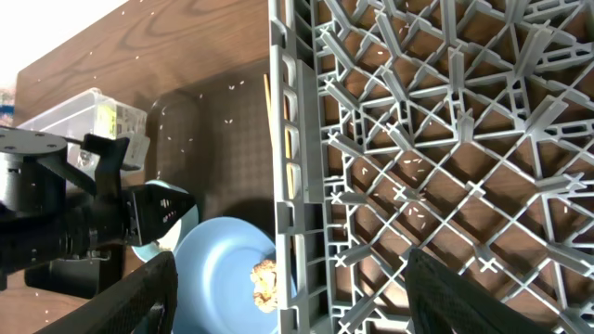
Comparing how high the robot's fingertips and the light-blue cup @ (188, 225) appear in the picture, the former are lower.
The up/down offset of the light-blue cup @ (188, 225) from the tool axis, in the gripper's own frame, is 18.4 cm down.
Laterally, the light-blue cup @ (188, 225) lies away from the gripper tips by 15.2 cm left.
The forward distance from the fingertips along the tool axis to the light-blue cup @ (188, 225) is 28.0 cm.
